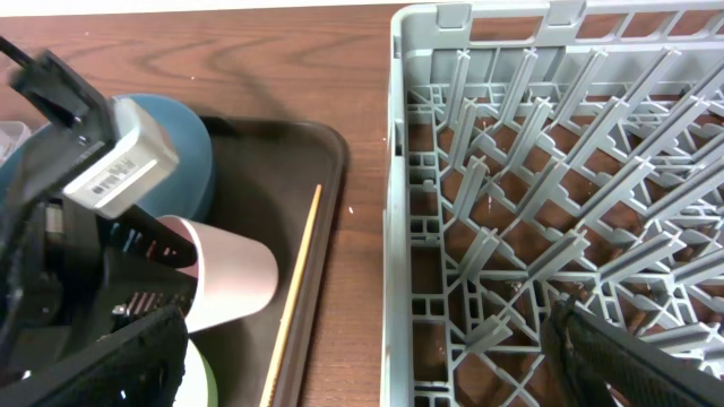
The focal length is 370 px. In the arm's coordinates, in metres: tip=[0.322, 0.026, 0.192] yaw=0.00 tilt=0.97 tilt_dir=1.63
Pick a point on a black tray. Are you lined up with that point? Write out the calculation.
Black tray: pixel (277, 157)
Spot straight below the gripper: (381, 390)
Gap right in the image ≈ -0.100 m
Gap up in the image ≈ 0.209 m
Image right, in the arm's axes = (cos(yaw), sin(yaw)) = (cos(0.00), sin(0.00)) = (1.000, 0.000)
Image up, in the arm's axes = (-sin(yaw), cos(yaw)) = (0.000, 1.000)
Move = gap right × image right + gap up × image up = -0.100 × (1.000, 0.000) + 0.209 × (0.000, 1.000) = (-0.100, 0.209) m
New position = tip + move = (0.322, 0.026) + (-0.100, 0.209) = (0.222, 0.235) m
Distance to move = √((-0.100)² + 0.209²) = 0.232 m
Lined up (within 0.02 m)? 0.232 ≥ 0.02, so no
